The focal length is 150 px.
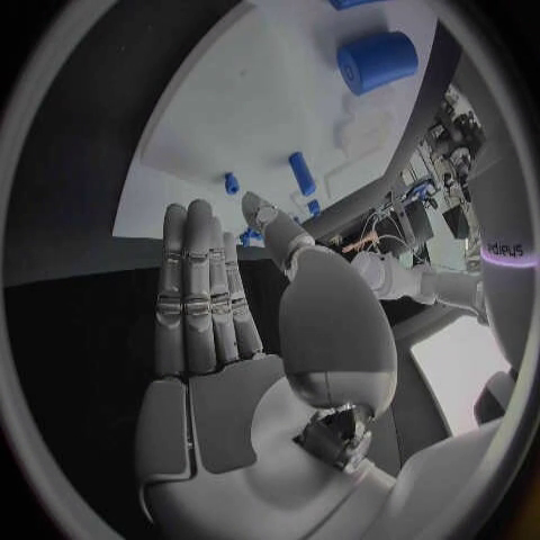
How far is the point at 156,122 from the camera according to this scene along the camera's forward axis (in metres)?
0.06

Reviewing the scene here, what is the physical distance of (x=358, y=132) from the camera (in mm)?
140

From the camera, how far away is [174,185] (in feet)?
0.38

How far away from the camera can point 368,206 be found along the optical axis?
53.0 centimetres

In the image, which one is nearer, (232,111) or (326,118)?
(232,111)

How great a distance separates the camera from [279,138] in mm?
123

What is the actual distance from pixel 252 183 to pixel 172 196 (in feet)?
0.30

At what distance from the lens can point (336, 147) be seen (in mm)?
160

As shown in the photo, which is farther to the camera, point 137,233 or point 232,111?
point 137,233

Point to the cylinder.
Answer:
(377, 62)

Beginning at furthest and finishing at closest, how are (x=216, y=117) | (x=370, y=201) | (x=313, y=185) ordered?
(x=370, y=201)
(x=313, y=185)
(x=216, y=117)

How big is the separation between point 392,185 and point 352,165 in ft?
1.14

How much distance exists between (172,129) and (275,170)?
119 mm

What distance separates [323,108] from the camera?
10.3 centimetres

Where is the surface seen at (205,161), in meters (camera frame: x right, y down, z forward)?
(-0.052, -0.074, 0.111)

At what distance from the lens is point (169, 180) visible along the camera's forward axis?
108mm

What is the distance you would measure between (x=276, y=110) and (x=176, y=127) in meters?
0.08

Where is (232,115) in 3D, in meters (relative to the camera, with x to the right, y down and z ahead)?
(-0.025, -0.089, 0.086)
